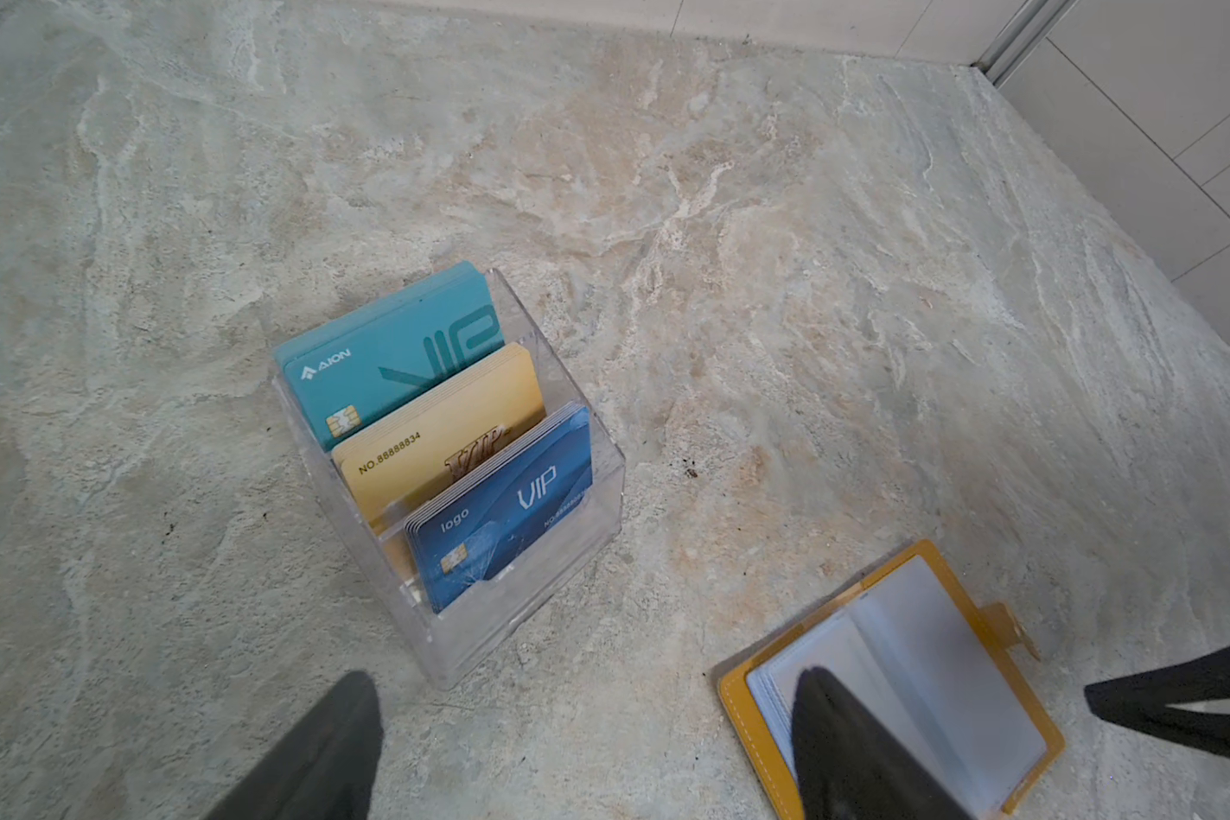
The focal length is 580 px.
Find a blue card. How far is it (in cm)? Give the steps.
Position in the image: (510, 507)
Opposite edges: (418, 571), (590, 446)
Apparent span = √((590 − 418)² + (571 − 446)²) = 213 px
Real span ≈ 8.7 cm
Distance from the camera = focal length × real span ÷ apparent span = 580 × 8.7 ÷ 213 = 23.7 cm
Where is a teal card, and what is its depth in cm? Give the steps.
Position in the image: (393, 362)
Opposite edges: (296, 403), (495, 307)
Apparent span = √((495 − 296)² + (403 − 307)²) = 221 px
Real span ≈ 8.6 cm
Distance from the camera = focal length × real span ÷ apparent span = 580 × 8.6 ÷ 221 = 22.6 cm
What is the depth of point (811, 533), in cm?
31.6
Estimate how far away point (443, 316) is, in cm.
23.9
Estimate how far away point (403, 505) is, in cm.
22.2
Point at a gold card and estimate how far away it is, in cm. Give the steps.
Position in the image: (448, 425)
Opposite edges: (352, 493), (536, 380)
Apparent span = √((536 − 352)² + (493 − 380)²) = 216 px
Real span ≈ 8.4 cm
Distance from the camera = focal length × real span ÷ apparent span = 580 × 8.4 ÷ 216 = 22.6 cm
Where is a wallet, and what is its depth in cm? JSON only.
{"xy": [942, 658], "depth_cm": 29.4}
